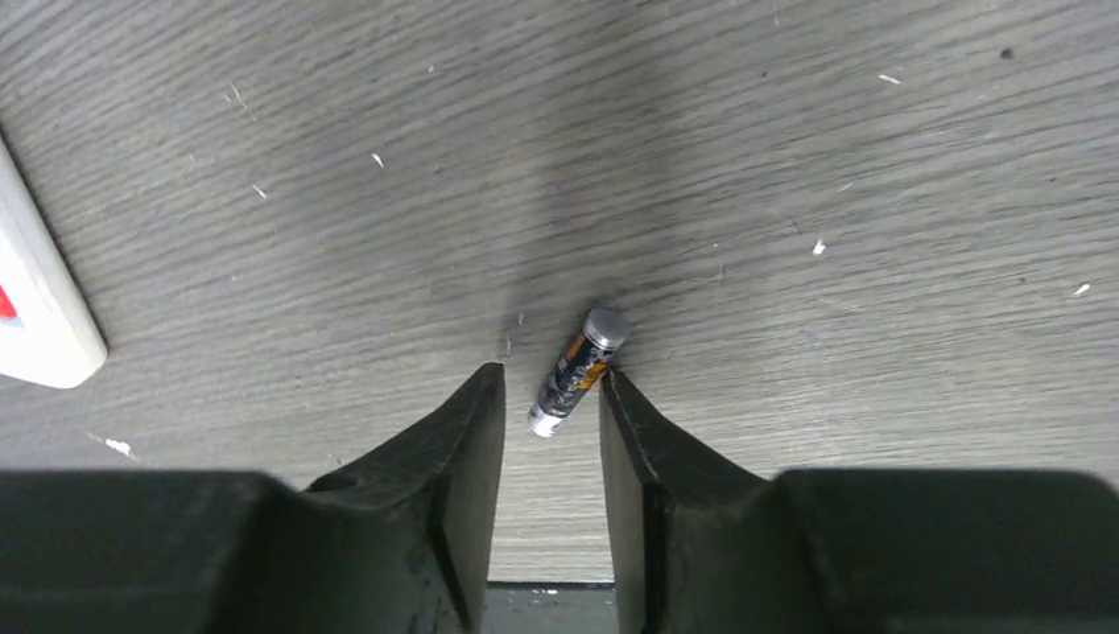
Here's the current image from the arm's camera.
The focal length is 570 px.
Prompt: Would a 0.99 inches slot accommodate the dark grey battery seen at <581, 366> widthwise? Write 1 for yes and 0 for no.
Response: 1

